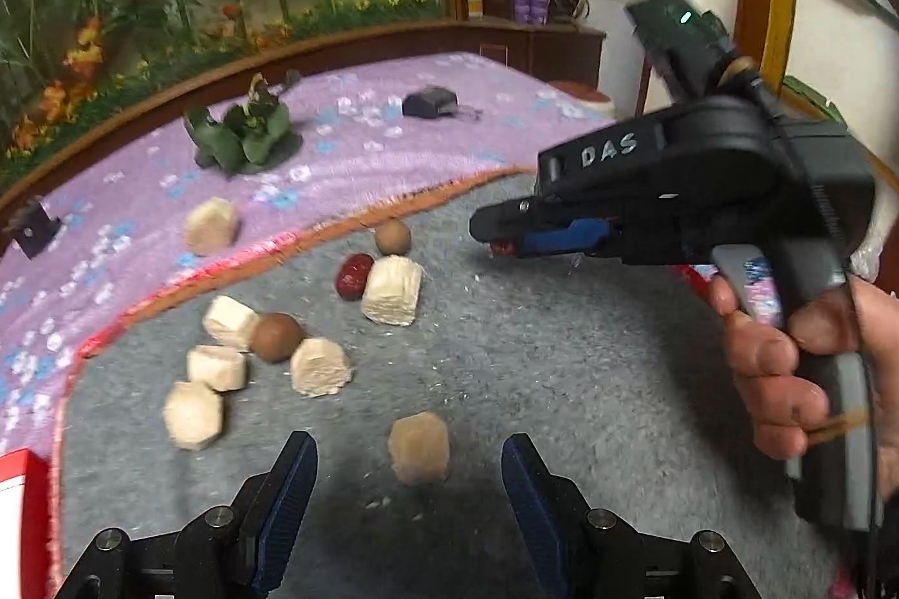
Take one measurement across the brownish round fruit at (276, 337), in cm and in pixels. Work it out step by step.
Actual span ≈ 2.4 cm
Edge pixels: (265, 360), (288, 315)
Apparent span = √((288 - 265)² + (360 - 315)²) = 51 px
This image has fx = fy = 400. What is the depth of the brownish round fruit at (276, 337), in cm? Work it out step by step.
Distance = focal length · actual span / apparent span = 400 · 2.4 / 51 = 18.8 cm
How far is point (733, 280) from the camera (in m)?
0.105
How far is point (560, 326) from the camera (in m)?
0.194
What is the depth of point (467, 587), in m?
0.124
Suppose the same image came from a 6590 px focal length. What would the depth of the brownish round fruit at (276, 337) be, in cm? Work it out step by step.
Distance = focal length · actual span / apparent span = 6590 · 2.4 / 51 = 310.1 cm
